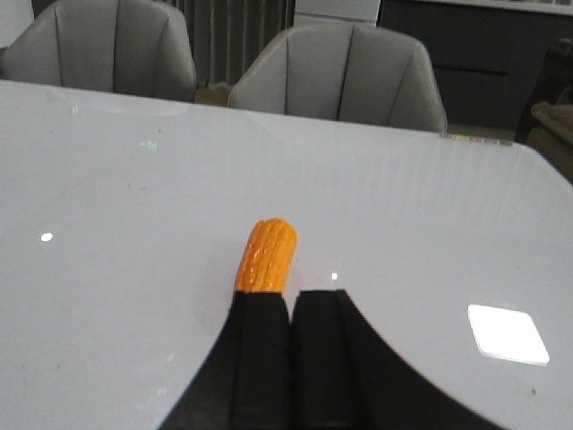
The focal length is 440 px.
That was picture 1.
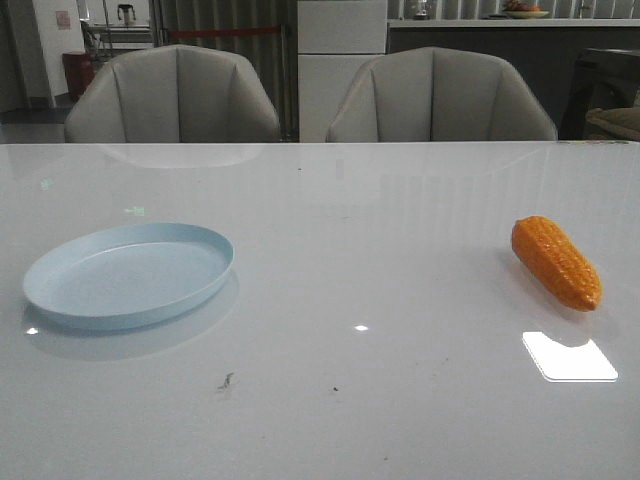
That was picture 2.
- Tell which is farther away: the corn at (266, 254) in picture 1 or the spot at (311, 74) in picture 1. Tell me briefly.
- Looks like the spot at (311, 74) in picture 1.
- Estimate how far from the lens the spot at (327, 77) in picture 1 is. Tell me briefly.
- Around 1030 millimetres.
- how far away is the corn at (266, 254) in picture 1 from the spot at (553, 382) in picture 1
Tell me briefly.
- Straight line: 242 millimetres.
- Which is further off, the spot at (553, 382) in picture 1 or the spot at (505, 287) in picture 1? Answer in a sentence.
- The farther one is the spot at (505, 287) in picture 1.
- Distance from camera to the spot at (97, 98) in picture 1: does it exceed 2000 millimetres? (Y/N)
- N
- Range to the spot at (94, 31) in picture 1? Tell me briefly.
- Estimated at 1158 millimetres.
